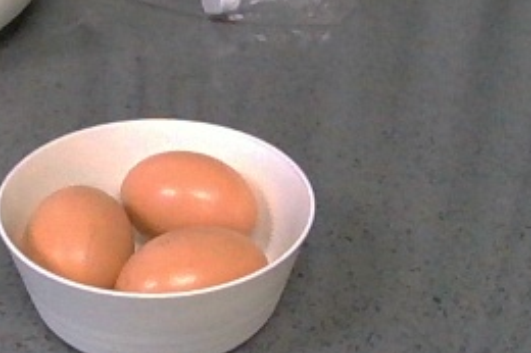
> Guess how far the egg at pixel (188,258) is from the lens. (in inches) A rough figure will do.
It's 11 in away.
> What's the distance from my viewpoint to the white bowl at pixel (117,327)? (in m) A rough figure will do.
Close to 0.27 m.
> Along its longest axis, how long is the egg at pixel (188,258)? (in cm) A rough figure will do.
close to 5 cm
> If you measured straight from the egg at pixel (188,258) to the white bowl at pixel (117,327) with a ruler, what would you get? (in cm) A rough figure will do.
roughly 3 cm
